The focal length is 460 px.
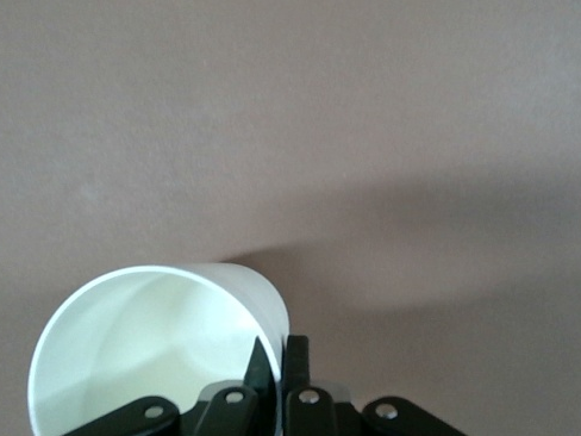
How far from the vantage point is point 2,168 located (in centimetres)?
21.9

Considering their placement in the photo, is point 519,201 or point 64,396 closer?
point 64,396

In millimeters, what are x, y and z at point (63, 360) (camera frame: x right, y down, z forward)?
(-70, 44, 147)

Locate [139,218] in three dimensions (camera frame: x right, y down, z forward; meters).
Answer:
(-0.070, 0.000, 0.218)

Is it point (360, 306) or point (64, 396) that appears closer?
point (64, 396)

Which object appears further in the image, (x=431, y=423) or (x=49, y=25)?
(x=49, y=25)

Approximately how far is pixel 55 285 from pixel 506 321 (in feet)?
0.70

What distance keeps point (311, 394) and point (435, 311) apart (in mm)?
113

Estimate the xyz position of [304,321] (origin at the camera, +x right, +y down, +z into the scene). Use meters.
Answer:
(0.007, 0.048, 0.218)

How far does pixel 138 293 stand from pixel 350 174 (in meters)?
0.10

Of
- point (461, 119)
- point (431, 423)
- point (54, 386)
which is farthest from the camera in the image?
point (461, 119)

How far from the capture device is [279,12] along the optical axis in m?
0.21

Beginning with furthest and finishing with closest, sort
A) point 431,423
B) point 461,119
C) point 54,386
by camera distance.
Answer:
point 461,119
point 54,386
point 431,423

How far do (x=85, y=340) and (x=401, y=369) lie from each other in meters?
0.14

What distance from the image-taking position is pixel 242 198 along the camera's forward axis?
215 millimetres

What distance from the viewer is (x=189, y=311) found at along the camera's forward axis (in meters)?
0.21

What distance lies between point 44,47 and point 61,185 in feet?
0.21

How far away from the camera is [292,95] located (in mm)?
211

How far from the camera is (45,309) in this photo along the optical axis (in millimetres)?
223

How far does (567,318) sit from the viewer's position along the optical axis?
0.21 meters

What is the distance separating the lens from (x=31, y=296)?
8.74 inches

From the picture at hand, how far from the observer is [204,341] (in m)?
0.21

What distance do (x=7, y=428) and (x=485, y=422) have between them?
0.23 meters
